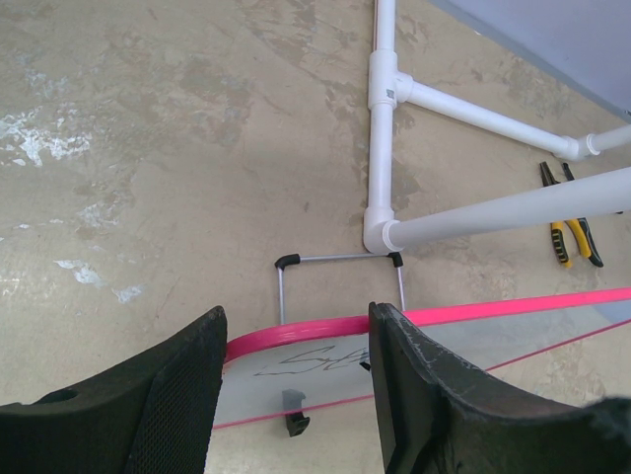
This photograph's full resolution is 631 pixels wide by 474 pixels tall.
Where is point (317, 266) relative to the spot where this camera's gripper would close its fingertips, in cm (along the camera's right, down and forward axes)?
(0.7, 0.5, 30.4)

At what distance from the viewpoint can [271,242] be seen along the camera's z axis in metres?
0.432

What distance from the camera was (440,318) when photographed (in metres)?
0.167

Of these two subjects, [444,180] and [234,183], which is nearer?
[234,183]

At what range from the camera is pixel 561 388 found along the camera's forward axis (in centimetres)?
59.4

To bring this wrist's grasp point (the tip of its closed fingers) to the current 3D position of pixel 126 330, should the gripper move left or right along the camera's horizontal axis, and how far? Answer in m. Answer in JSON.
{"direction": "left", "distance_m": 0.158}

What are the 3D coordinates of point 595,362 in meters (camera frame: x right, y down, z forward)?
(0.435, 0.195, 0.637)

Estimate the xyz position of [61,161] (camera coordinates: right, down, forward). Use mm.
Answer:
(-214, -64, 361)

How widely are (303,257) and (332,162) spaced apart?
0.373 ft

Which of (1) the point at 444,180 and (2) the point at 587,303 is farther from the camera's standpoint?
(1) the point at 444,180

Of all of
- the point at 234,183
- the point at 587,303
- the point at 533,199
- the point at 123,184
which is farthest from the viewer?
the point at 234,183

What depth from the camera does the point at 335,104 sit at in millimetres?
488

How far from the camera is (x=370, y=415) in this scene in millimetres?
457

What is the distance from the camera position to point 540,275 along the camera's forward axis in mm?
606

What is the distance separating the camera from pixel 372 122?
48.9 centimetres

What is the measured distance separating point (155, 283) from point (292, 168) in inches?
7.10

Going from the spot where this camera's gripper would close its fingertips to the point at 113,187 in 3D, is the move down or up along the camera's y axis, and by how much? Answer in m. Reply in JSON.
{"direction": "up", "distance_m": 0.069}

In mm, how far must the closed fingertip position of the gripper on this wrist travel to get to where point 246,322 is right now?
276

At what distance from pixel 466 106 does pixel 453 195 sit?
11.6 centimetres

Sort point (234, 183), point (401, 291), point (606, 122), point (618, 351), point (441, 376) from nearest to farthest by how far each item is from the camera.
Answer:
1. point (441, 376)
2. point (234, 183)
3. point (401, 291)
4. point (618, 351)
5. point (606, 122)

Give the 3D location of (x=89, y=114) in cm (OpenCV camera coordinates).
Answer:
(-19.8, -10.8, 37.5)

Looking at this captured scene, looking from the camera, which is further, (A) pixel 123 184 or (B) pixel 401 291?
(B) pixel 401 291

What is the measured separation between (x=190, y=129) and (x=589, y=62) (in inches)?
25.90

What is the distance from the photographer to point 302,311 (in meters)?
0.437

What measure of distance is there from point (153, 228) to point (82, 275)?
6.9cm

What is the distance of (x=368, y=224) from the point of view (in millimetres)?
466

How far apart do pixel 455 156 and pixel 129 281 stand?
423 mm
